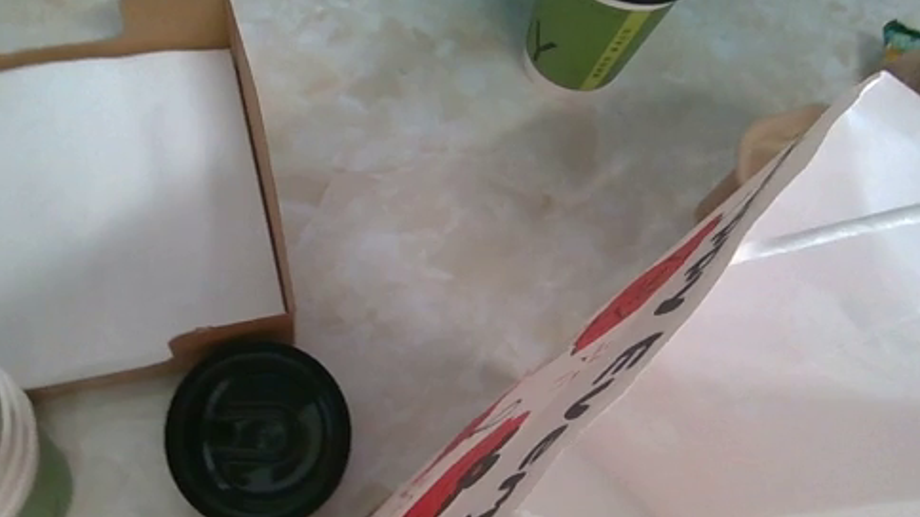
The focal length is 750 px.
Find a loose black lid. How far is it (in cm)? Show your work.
Pixel: (257, 434)
Edges: (164, 435), (350, 435)
Apparent span = 350 − 164 = 186 px
True span ≈ 9.0 cm
Distance = focal length × true span ÷ apparent span = 750 × 9.0 ÷ 186 = 36.3 cm
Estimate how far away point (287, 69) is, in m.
0.48
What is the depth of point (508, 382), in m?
0.42
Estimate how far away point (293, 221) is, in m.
0.44
